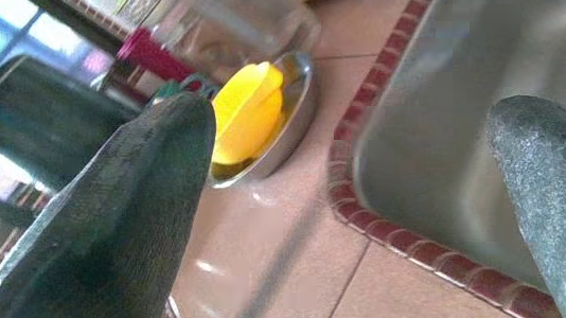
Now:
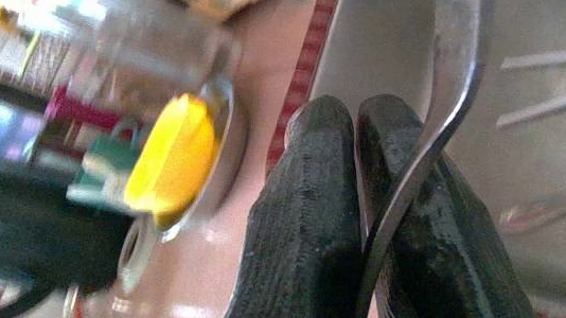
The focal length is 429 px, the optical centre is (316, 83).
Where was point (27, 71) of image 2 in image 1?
[125, 6]
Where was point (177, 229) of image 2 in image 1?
[230, 182]
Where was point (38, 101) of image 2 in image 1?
[114, 40]
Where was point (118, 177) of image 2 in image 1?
hidden
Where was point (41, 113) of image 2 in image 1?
[114, 52]
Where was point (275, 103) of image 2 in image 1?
[347, 87]
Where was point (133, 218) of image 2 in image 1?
hidden
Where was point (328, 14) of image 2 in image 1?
[419, 12]
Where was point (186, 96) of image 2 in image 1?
[266, 61]
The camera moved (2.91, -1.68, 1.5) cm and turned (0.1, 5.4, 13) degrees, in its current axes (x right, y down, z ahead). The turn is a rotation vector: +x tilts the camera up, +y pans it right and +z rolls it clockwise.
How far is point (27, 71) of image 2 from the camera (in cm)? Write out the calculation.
Same point in image 1: (125, 6)
Lens distortion: small
Corrected for the turn = (125, 6) rotated by (-0.1, -5.4, -13) degrees = (61, 55)
Shift in x = 61 - 27 = 34 px
Pixels from centre = 61 - 316 = -255 px
Depth = (focal length * move right - pixels from centre * move ahead) / shift = (429 * 2.91 - (-255) * 1.5) / 34 = (1248.39 - (-382.5)) / 34 = 1630.89 / 34 = 48.0 cm
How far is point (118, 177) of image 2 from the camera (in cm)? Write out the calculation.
Same point in image 1: hidden, so can't triangulate
Estimated depth ~ 48.4 cm
